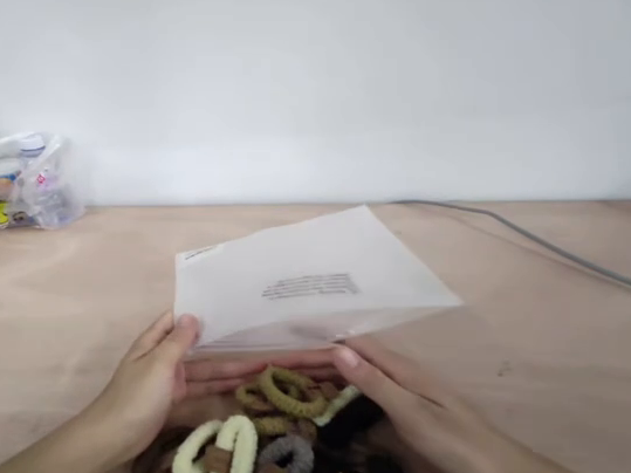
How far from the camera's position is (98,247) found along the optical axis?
42.7 cm

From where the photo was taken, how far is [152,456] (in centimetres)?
24.2

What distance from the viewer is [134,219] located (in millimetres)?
499

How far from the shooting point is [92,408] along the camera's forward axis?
0.21 m

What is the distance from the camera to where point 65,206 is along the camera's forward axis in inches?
17.67

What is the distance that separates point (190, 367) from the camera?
0.28m

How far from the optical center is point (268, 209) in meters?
0.56
